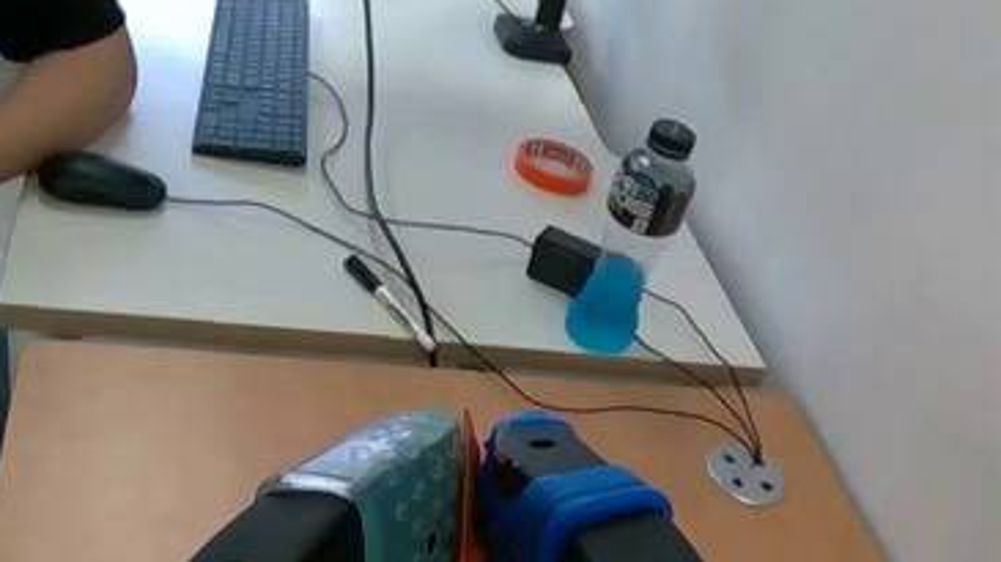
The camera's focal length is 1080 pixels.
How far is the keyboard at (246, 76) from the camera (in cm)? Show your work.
Actual span ≈ 10.7 cm
Edge pixels: (207, 72), (307, 84)
Span in the image = √((307 − 207)² + (84 − 72)²) = 101 px
Distance from the camera = focal length × actual span ÷ span in the image = 1080 × 10.7 ÷ 101 = 114.4 cm
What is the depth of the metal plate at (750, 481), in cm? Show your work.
Actual span ≈ 7.4 cm
Edge pixels: (708, 459), (786, 494)
Span in the image = √((786 − 708)² + (494 − 459)²) = 85 px
Distance from the camera = focal length × actual span ÷ span in the image = 1080 × 7.4 ÷ 85 = 94.0 cm
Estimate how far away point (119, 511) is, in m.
0.72
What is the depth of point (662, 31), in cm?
136.7
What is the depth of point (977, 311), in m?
0.84
